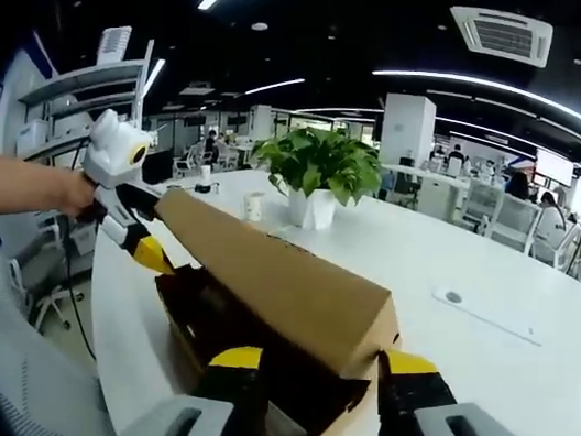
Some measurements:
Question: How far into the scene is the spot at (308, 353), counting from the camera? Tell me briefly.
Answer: 0.3 feet from the camera.

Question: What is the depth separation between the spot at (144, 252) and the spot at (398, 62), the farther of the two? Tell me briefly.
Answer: Approximately 9.6 feet.

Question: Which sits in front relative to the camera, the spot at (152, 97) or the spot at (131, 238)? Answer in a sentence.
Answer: I'd say the spot at (131, 238).

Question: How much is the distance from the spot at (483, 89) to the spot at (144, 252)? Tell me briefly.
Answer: Somewhere around 18.1 feet.

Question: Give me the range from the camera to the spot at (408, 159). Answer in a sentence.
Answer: Its depth is about 15.3 feet.

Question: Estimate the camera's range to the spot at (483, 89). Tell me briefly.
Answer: 9.6 feet from the camera.

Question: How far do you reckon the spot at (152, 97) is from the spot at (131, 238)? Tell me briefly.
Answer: Estimated: 22.1 feet.

